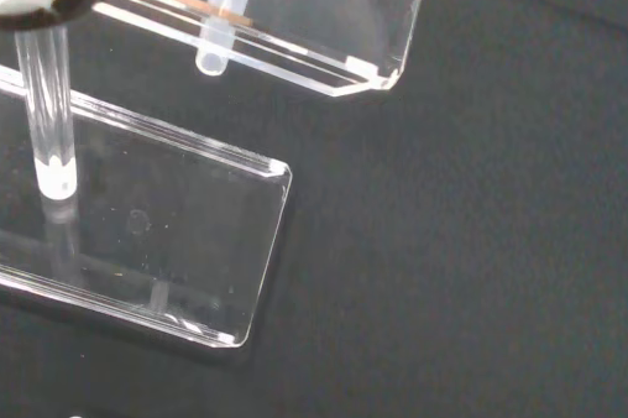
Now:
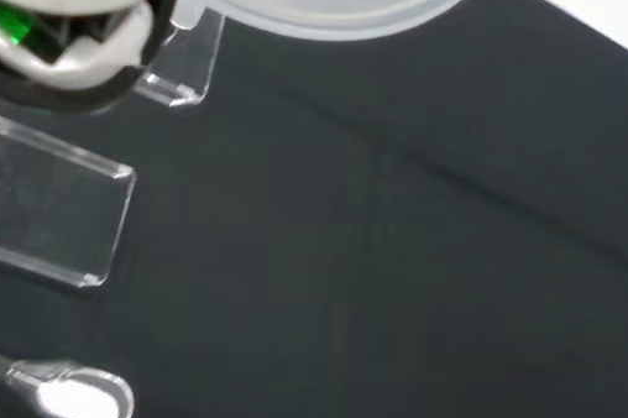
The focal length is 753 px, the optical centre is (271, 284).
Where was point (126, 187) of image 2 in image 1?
[280, 192]
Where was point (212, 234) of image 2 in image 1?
[402, 253]
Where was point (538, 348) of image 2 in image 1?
out of view
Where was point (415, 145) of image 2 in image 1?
out of view
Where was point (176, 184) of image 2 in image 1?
[348, 182]
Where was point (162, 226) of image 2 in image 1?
[330, 247]
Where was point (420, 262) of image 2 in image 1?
out of view
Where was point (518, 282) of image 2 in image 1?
out of view
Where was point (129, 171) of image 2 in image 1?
[283, 167]
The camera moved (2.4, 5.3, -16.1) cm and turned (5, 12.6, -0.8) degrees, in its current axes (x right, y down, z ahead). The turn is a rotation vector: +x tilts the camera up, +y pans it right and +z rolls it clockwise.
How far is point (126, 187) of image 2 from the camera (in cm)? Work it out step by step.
Match in image 1: (280, 192)
Lens distortion: small
With the camera's turn undone = (280, 192) rotated by (-5, -12.6, 0.8) degrees = (113, 256)
Disparity in y = 256 − 187 = 69 px
Pixels from centre = 256 − 284 = -28 px
Depth = (focal length × move down − pixels from centre × move ahead) ÷ disparity = (753 × 5.3 − (-28) × (-16.1)) ÷ 69 = (3990.9 − 450.8) ÷ 69 = 3540.1 ÷ 69 = 51.3 cm
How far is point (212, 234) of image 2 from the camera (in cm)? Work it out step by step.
Match in image 1: (402, 253)
Lens distortion: small
With the camera's turn undone = (402, 253) rotated by (-5, -12.6, 0.8) degrees = (235, 320)
Disparity in y = 320 − 234 = 86 px
Pixels from centre = 320 − 284 = 36 px
Depth = (focal length × move down − pixels from centre × move ahead) ÷ disparity = (753 × 5.3 − 36 × (-16.1)) ÷ 86 = (3990.9 − (-579.6)) ÷ 86 = 4570.5 ÷ 86 = 53.1 cm
